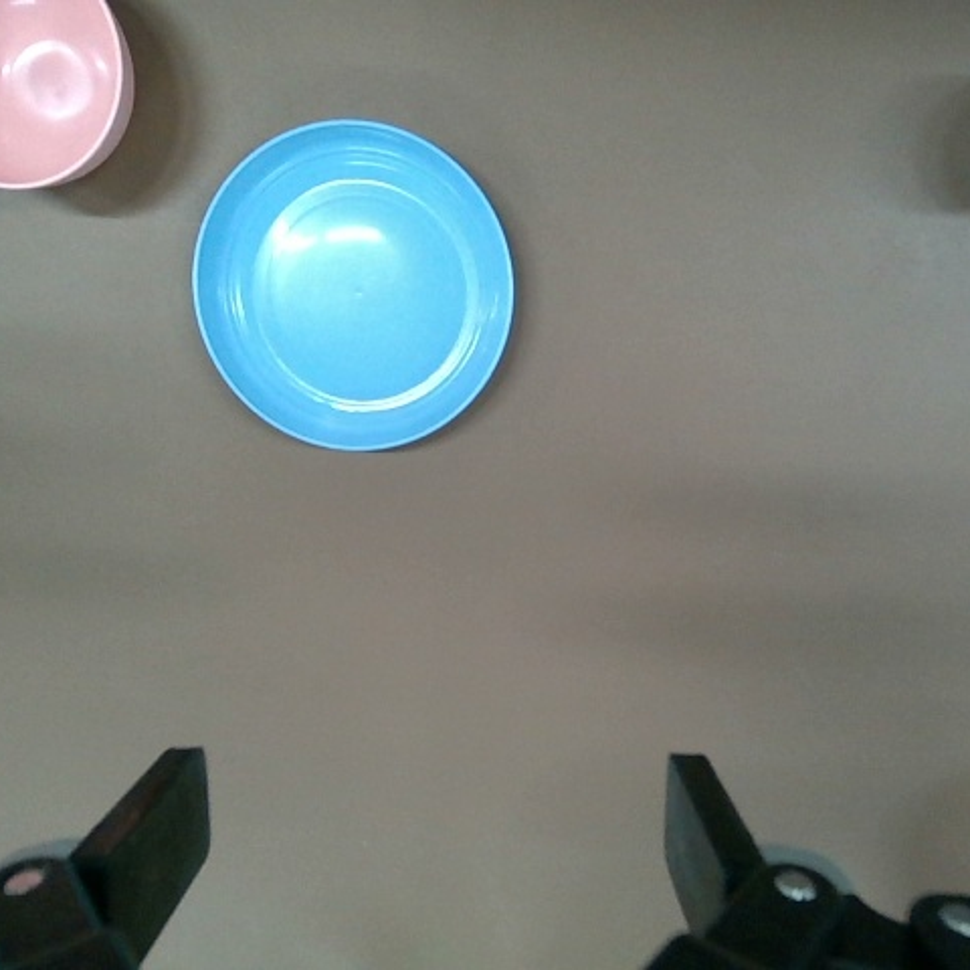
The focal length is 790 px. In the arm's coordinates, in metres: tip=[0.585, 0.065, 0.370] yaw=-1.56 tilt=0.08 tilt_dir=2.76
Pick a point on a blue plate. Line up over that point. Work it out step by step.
Blue plate: pixel (354, 271)
Spot straight below the gripper: (491, 473)
Offset right in the image ≈ -0.085 m
Offset up in the image ≈ 0.132 m
Image right, in the arm's axes = (cos(yaw), sin(yaw)) = (cos(-1.56), sin(-1.56)) = (0.011, -1.000)
Image up, in the arm's axes = (-sin(yaw), cos(yaw)) = (1.000, 0.011)
Move = offset right · image right + offset up · image up = -0.085 · (0.011, -1.000) + 0.132 · (1.000, 0.011) = (0.131, 0.086) m
Goal = tip + move = (0.585, 0.065) + (0.131, 0.086) = (0.716, 0.151) m
Distance to move = √(0.131² + 0.086²) = 0.157 m
Lined up before the move (within 0.02 m)? 0.157 ≥ 0.02, so no
